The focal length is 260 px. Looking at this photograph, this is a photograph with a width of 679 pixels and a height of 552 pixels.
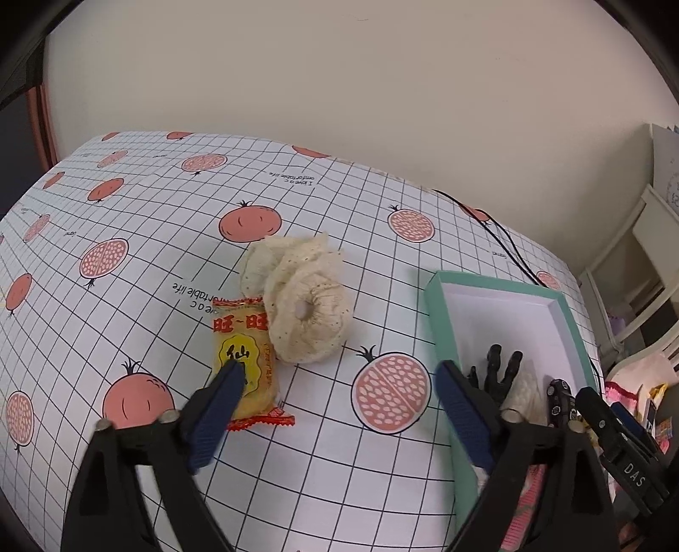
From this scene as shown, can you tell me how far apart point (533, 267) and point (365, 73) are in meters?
0.413

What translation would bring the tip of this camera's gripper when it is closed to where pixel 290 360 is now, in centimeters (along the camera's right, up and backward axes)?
(-3.2, -1.1, -3.6)

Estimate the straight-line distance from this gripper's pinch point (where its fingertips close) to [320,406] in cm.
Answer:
6.1

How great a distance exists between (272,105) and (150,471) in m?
0.534

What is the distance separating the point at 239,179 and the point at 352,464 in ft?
1.129

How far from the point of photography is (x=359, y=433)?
0.536ft

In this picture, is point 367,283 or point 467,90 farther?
point 467,90

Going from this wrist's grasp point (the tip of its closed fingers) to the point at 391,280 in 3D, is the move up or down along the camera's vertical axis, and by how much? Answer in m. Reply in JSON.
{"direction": "up", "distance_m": 0.046}

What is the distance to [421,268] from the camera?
0.272 metres

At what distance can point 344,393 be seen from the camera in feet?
0.588

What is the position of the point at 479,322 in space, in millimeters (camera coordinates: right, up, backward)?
(145, -31, -239)

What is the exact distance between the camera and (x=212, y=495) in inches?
4.54

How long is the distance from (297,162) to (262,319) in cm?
27.8

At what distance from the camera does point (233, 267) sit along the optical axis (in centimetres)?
22.6

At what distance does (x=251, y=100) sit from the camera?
37.2 cm

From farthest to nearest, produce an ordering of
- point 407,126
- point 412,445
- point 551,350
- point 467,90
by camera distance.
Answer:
point 407,126 > point 467,90 > point 551,350 > point 412,445

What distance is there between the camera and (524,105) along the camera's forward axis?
0.835 ft

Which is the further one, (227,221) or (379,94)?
(379,94)

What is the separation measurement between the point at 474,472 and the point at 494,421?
113 mm

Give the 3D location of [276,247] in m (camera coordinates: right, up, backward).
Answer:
(-0.050, 0.036, -0.203)

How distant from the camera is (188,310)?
0.627 feet

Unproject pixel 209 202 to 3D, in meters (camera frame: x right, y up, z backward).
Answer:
(-0.156, 0.108, -0.274)

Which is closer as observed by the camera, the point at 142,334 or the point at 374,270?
the point at 142,334

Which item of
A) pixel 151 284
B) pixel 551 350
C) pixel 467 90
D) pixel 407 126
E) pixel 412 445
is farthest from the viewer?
pixel 407 126

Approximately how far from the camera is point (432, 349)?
0.215 m

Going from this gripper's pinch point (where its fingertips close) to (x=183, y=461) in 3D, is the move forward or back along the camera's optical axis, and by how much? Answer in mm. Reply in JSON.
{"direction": "back", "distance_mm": 83}

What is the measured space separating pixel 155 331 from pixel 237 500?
14.3 centimetres
